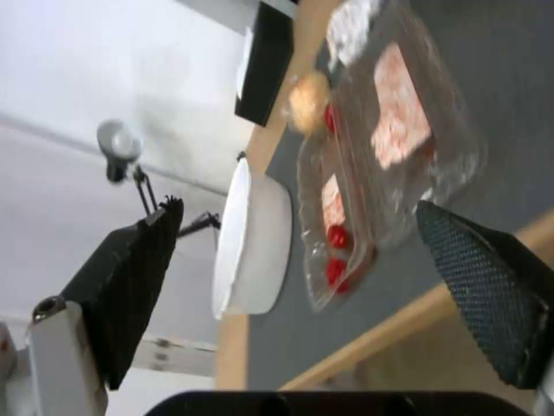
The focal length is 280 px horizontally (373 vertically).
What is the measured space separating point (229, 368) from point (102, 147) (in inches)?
23.11

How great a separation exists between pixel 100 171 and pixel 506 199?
4.101ft

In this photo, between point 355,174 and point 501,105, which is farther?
point 355,174

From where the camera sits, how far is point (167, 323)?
1123 millimetres

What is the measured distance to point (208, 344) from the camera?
1.154 m

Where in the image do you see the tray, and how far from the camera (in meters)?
(392, 145), 0.279 meters

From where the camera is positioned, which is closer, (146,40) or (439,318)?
(439,318)

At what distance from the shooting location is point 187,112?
96.4cm

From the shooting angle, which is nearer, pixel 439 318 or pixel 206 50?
pixel 439 318

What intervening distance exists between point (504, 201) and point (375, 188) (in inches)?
5.00

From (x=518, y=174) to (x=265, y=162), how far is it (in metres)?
0.634

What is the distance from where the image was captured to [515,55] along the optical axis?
18.5 centimetres

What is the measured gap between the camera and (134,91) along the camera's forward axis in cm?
90.6

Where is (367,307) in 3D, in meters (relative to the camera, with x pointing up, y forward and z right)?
(-0.075, 0.280, 0.090)

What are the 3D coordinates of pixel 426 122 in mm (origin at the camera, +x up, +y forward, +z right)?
(55, 246, 130)

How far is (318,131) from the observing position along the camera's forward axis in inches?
17.57

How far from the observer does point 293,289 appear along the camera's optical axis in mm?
451

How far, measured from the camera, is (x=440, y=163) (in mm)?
226
